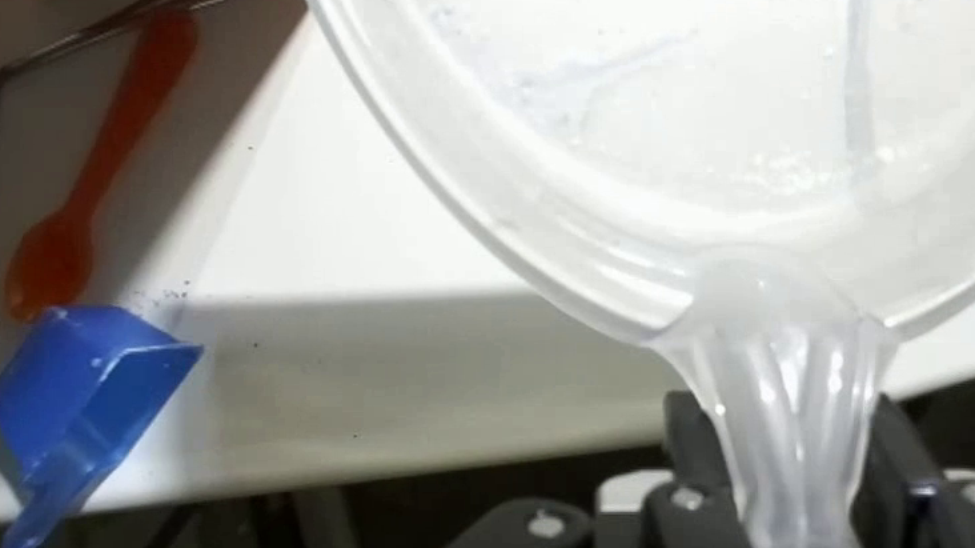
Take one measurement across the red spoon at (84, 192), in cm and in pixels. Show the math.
Real size: about 15.8 cm
Opposite edges: (25, 322), (168, 13)
Apparent size = sqrt((168 - 25)^2 + (322 - 13)^2) = 340 px
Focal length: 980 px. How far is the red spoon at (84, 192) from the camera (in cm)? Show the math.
Depth = focal length * real size / apparent size = 980 * 15.8 / 340 = 45.5 cm
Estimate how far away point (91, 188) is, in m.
0.46
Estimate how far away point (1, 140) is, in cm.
45.3
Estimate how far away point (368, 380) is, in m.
0.47
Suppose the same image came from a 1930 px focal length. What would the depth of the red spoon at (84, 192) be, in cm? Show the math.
Depth = focal length * real size / apparent size = 1930 * 15.8 / 340 = 89.7 cm
